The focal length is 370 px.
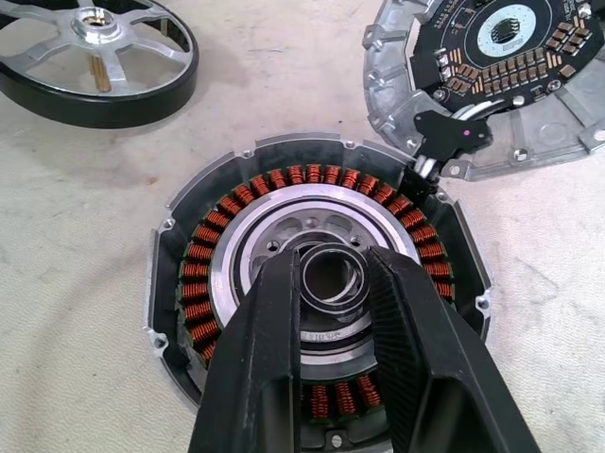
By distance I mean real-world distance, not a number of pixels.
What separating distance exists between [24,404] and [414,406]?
0.107 m

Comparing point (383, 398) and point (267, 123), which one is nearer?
point (383, 398)

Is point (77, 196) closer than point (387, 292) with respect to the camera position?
No

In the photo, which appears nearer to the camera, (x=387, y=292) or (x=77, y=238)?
(x=387, y=292)

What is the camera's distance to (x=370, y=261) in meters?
0.092

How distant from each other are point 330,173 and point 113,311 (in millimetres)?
81

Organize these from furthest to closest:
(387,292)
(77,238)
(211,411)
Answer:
(77,238)
(387,292)
(211,411)

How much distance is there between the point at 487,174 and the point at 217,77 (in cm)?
12.5

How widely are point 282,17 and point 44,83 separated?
0.119 meters

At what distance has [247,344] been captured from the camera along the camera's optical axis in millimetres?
61

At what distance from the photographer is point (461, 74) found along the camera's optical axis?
0.104 metres

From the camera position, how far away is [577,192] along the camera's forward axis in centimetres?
13.8

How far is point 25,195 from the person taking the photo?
0.135 meters

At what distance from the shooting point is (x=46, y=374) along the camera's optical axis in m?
0.107

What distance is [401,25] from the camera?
114mm

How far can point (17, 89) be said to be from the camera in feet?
0.415

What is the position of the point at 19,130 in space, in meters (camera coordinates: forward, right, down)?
(0.149, -0.113, -0.039)

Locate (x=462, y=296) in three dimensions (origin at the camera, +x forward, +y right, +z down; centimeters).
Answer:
(10.6, 4.7, 2.0)

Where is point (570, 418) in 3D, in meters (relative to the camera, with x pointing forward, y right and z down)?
(0.102, 0.075, 0.053)

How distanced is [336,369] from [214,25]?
177mm

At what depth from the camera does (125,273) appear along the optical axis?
0.122 m

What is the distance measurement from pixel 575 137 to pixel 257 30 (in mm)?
154

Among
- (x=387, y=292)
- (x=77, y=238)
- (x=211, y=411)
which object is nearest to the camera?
(x=211, y=411)
